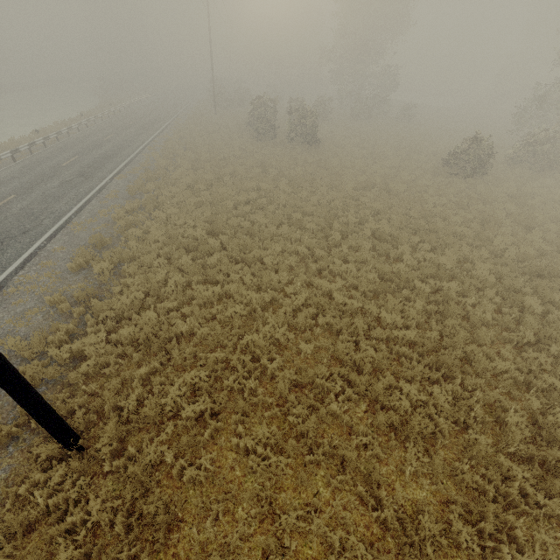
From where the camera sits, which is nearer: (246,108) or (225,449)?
(225,449)

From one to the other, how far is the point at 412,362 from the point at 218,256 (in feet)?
24.3

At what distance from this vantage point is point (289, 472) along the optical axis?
5305 mm

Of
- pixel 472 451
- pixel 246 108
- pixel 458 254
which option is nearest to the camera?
pixel 472 451

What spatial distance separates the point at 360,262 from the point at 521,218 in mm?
9583

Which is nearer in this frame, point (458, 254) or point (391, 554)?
point (391, 554)

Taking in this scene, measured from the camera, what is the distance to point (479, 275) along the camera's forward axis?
10.5 meters

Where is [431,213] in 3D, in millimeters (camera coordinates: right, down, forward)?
(8201, -3616, 15125)

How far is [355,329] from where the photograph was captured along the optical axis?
27.2 ft

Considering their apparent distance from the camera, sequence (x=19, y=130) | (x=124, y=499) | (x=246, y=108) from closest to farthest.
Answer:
(x=124, y=499) < (x=19, y=130) < (x=246, y=108)

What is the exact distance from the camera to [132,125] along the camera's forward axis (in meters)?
29.7

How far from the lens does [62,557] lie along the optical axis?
4.21m

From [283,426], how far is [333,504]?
5.69 ft

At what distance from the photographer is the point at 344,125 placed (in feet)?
108

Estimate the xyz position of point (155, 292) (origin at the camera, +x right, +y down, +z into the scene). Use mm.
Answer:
(-4241, 432, 9523)

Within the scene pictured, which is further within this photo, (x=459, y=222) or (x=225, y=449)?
(x=459, y=222)

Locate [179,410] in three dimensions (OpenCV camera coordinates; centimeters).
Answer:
(-235, 307, 657)

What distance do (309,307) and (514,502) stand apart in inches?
239

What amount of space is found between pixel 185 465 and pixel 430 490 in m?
4.83

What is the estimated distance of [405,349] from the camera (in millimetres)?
7793

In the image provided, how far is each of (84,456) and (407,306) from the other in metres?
8.92
